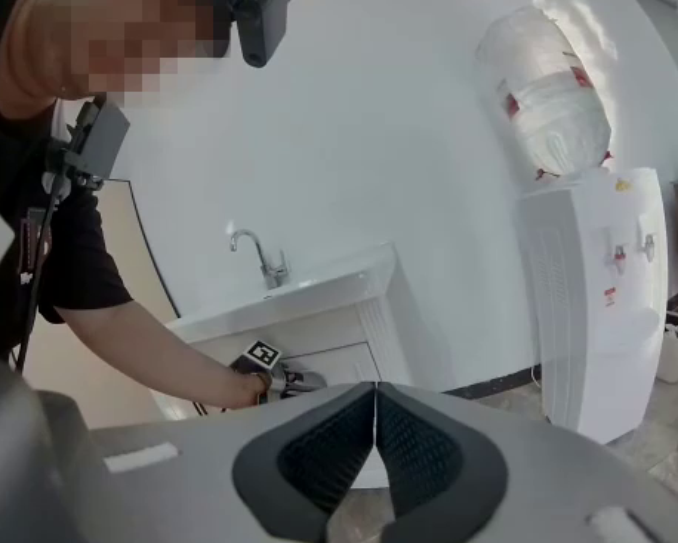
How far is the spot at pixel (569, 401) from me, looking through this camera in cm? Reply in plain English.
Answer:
It's 39.1 cm away.
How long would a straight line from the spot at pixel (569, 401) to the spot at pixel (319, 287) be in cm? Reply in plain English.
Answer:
Estimated: 78.6 cm.
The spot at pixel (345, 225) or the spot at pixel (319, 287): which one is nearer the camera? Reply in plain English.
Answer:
The spot at pixel (319, 287), by the look of it.
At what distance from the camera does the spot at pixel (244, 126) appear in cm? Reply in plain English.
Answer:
Somewhere near 93.8 cm.
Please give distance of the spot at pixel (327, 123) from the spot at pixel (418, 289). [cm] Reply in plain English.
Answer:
The distance is about 77.0 cm.
